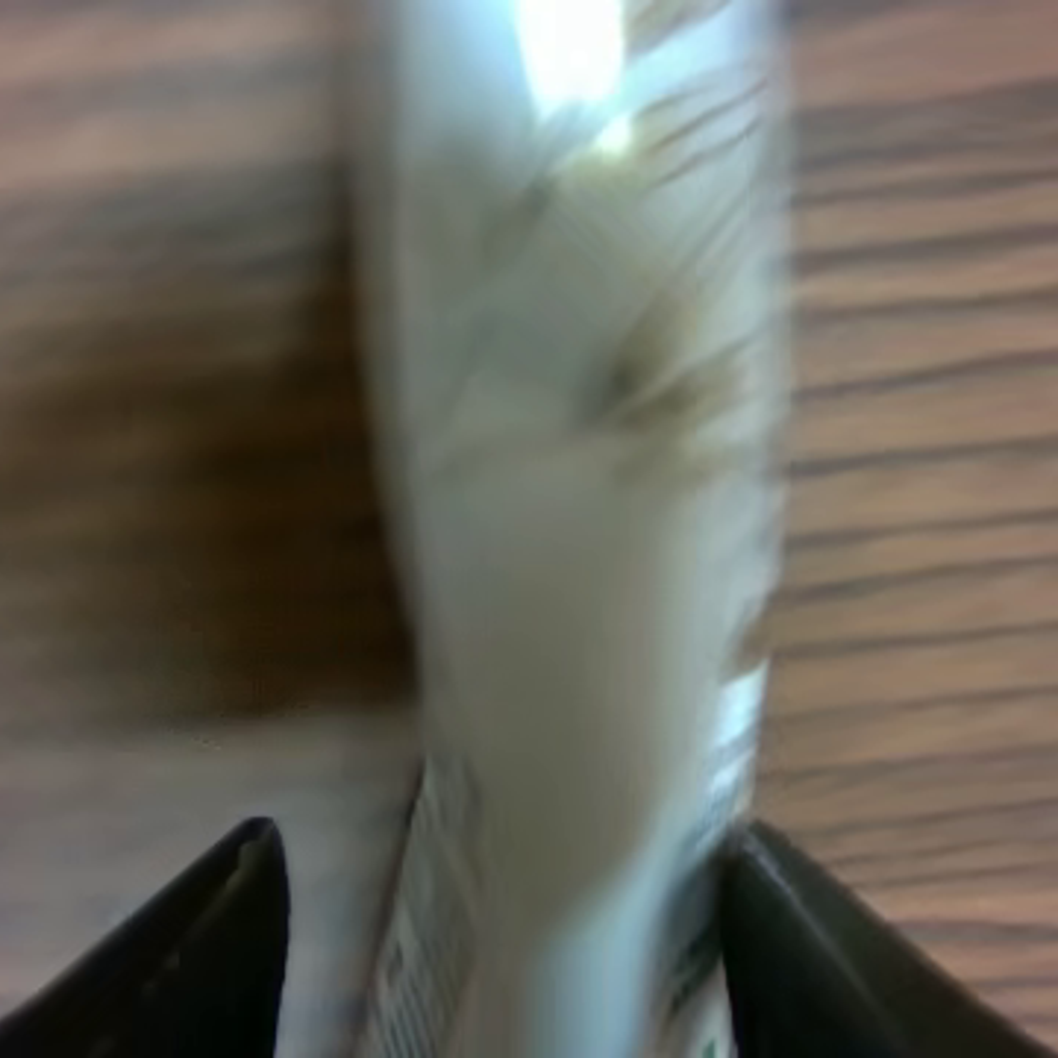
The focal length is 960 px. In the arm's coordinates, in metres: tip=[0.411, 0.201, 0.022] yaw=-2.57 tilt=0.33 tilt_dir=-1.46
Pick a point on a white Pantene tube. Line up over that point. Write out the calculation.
White Pantene tube: at (577, 116)
Spot straight below the gripper: (477, 803)
Error right in the image: about 0.010 m
Error up in the image: about 0.076 m
Image right, in the arm's axes = (cos(yaw), sin(yaw)) = (cos(-2.57), sin(-2.57)) = (-0.841, -0.541)
Image up, in the arm's axes = (-sin(yaw), cos(yaw)) = (0.541, -0.841)
Move = error right * image right + error up * image up = 0.010 * (-0.841, -0.541) + 0.076 * (0.541, -0.841) = (0.033, -0.069) m
Target = tip + move = (0.411, 0.201) + (0.033, -0.069) = (0.444, 0.132) m
Length of the move = sqrt(0.033^2 + (-0.069)^2) = 0.076 m
Lined up to begin with (within 0.02 m)? 0.076 >= 0.02, so no
